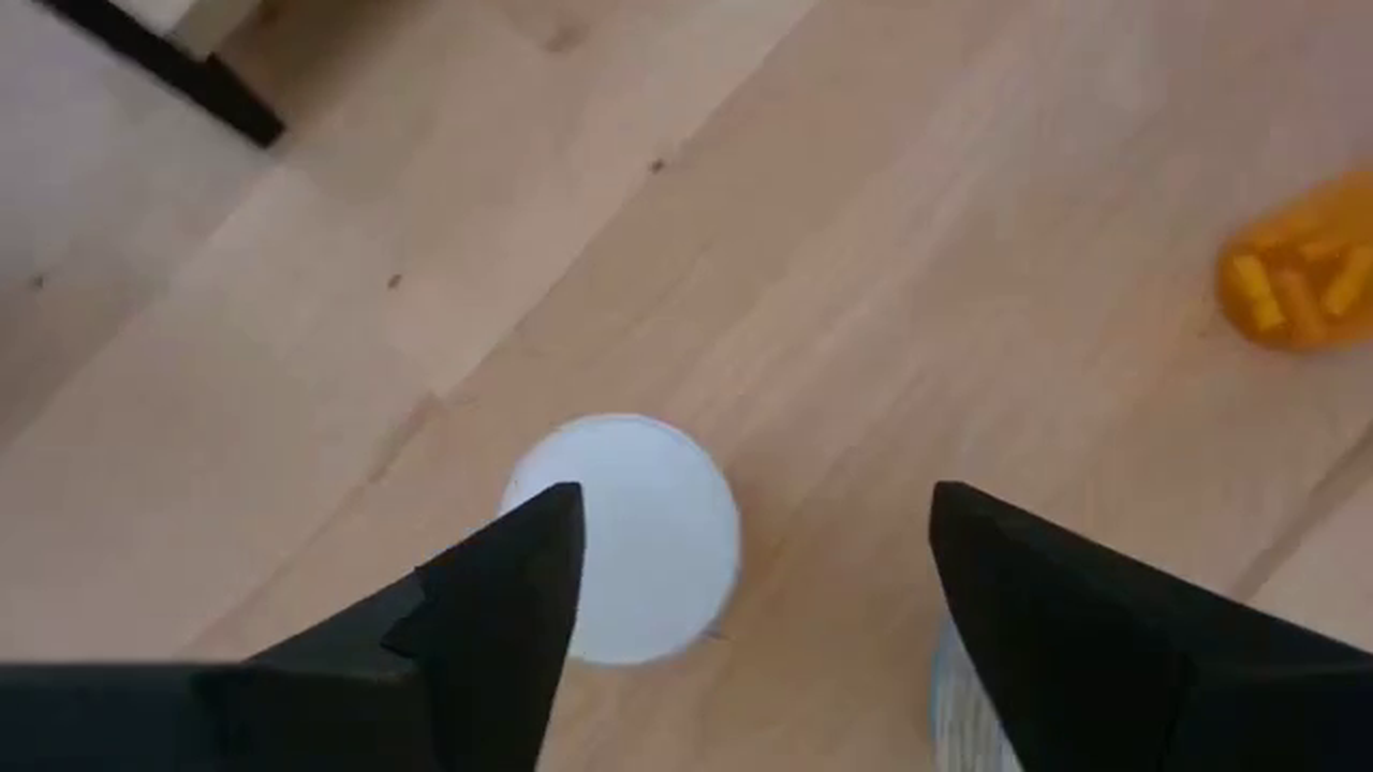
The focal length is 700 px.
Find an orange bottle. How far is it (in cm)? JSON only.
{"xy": [1294, 277], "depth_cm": 17.7}
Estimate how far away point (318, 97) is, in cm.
21.2
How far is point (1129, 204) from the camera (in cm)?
18.8
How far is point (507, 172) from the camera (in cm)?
20.4
